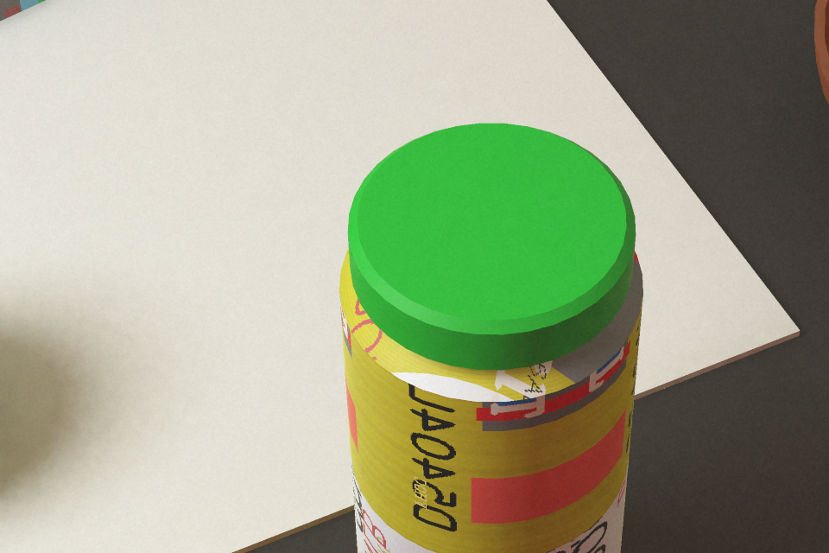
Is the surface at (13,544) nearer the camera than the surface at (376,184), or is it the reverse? the surface at (376,184)
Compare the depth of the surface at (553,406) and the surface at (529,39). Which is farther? the surface at (529,39)
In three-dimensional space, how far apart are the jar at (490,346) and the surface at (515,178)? ~41 millimetres
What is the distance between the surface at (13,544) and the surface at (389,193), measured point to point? ~185 millimetres
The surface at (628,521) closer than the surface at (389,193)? no
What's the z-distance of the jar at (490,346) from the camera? ~429 millimetres
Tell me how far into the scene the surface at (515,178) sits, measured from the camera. ~451 millimetres
